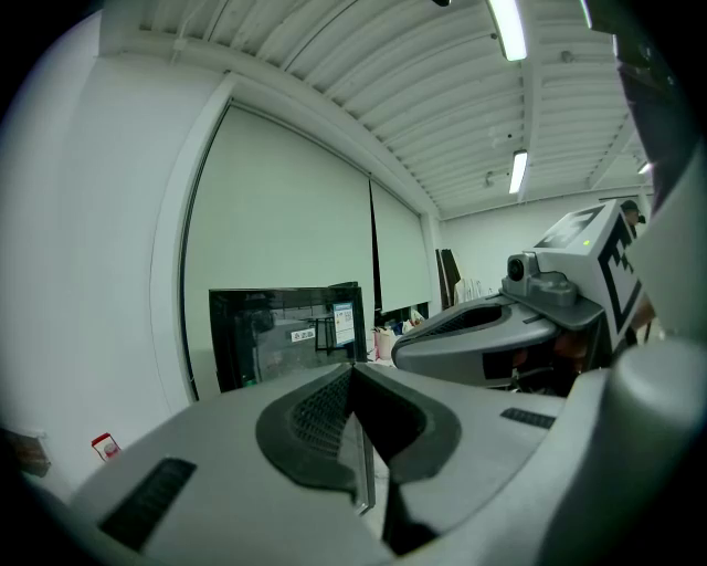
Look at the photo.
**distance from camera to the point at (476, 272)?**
around 10.8 feet

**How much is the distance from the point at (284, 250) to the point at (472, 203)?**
around 14.0 feet

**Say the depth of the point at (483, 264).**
around 10.5 feet

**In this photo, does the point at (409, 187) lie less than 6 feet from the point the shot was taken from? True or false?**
false

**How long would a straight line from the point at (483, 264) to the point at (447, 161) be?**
around 7.8 feet

